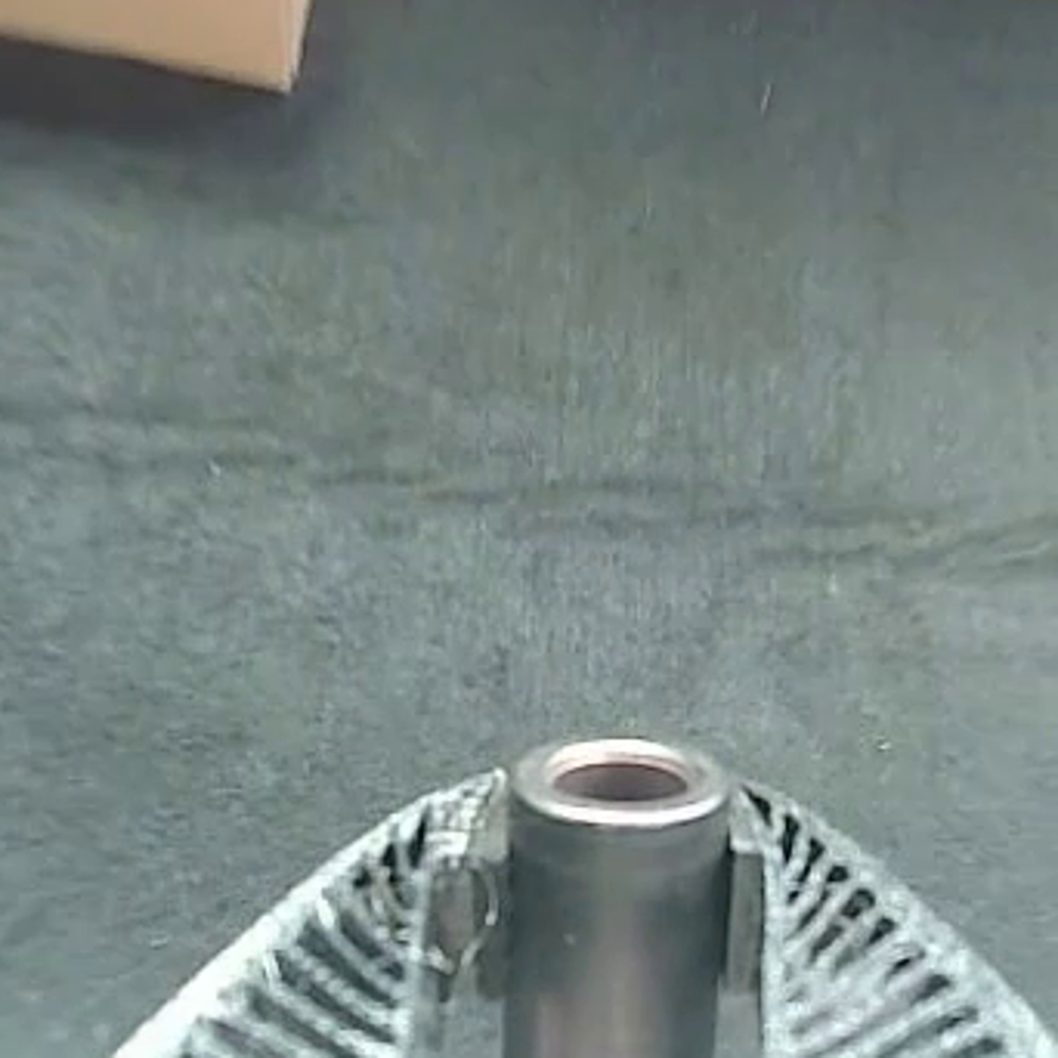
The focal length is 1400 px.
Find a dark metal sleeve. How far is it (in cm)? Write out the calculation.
Position in the image: (604, 957)
Edges: (501, 964), (726, 979)
Size in pixels = √((726 - 501)² + (979 - 964)²) = 225 px
Real size ≈ 1.9 cm
Distance from the camera = focal length · real size / size in pixels = 1400 · 1.9 / 225 = 11.8 cm
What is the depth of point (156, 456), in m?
0.23
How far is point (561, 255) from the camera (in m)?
0.27
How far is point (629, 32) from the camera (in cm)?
29.9
